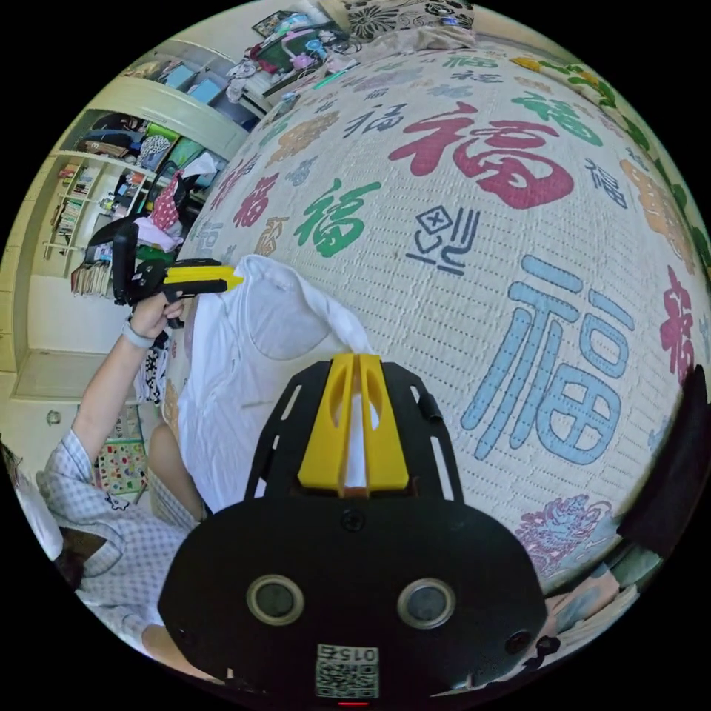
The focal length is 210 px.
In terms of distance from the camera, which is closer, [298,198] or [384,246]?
[384,246]

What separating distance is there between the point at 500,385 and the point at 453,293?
0.071 meters

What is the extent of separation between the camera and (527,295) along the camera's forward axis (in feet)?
0.351

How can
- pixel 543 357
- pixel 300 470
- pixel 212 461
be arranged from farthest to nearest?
pixel 212 461 → pixel 543 357 → pixel 300 470

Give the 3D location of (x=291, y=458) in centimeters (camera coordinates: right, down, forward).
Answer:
(-2.2, 3.3, 6.5)

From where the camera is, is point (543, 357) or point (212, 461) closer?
point (543, 357)

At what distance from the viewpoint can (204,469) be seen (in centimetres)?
32.6

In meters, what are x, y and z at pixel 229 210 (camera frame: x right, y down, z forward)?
(-0.285, -0.338, 0.340)

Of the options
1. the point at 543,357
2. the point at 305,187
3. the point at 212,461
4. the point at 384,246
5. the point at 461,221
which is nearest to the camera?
the point at 543,357

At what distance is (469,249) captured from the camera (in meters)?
0.127

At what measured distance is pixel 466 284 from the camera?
129 mm

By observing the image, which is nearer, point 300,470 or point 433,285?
point 300,470

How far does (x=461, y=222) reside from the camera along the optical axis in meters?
0.129

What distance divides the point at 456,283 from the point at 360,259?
0.088 m

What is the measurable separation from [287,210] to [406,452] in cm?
30.9

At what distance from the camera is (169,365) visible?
1.502 ft

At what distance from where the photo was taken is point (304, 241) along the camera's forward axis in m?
0.208

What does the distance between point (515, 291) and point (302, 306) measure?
18.3 centimetres

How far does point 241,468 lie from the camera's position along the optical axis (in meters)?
0.254

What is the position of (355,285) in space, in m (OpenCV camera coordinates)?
(-0.001, -0.067, 0.175)

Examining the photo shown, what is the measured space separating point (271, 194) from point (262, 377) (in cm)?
29.7

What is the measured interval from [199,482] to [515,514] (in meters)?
0.563

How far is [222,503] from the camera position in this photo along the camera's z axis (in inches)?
11.37
